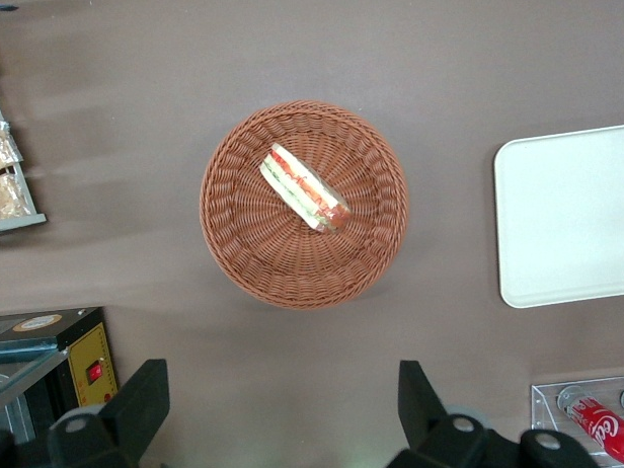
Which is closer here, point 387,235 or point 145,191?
point 387,235

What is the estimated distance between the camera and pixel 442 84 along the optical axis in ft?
1.889

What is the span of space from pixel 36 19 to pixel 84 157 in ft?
0.644

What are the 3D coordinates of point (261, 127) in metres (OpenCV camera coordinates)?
(-0.069, -0.147, 0.545)

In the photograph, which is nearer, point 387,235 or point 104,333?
point 387,235

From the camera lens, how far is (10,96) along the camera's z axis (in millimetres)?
583

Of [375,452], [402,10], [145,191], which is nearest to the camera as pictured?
[402,10]

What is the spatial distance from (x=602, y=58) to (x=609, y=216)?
234 millimetres

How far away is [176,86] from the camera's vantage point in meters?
0.580

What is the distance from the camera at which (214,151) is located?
539mm

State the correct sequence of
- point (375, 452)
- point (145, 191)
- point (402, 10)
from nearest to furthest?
point (402, 10) → point (145, 191) → point (375, 452)

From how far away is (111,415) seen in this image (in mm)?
112

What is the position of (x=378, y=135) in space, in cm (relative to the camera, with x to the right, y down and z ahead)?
(9.0, -13.3, 53.1)

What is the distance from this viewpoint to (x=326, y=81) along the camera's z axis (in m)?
0.576

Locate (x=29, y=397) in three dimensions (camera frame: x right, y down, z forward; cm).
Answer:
(-37.2, 21.6, 51.6)

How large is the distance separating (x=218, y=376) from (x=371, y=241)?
343 millimetres

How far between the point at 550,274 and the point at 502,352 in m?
0.150

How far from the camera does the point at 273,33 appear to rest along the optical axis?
1.858 feet

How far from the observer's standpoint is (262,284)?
58.6 centimetres

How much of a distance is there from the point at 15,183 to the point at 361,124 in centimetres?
49.7

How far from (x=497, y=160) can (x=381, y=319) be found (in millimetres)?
305

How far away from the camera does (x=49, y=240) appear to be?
62.0 cm

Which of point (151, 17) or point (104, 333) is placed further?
point (104, 333)
